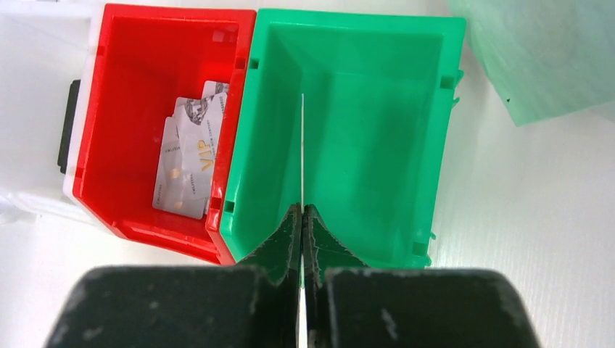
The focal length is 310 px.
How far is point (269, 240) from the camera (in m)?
0.100
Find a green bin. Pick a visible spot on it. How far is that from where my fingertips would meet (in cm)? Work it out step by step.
Where the fingertips would meet: pixel (302, 210), depth ≈ 15.0 cm
Green bin: pixel (370, 64), depth ≈ 21.6 cm
Ahead = object depth - fingertip depth = 21.6 - 15.0 = 6.6 cm
Right of the fingertips ≈ 4.6 cm
Down from the fingertips ≈ -9.3 cm
Straight-line distance = √(ahead² + right² + down²) = √(6.6² + 4.6² + (-9.3)²) = 12.3 cm
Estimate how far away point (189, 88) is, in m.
0.283
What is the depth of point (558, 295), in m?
0.212
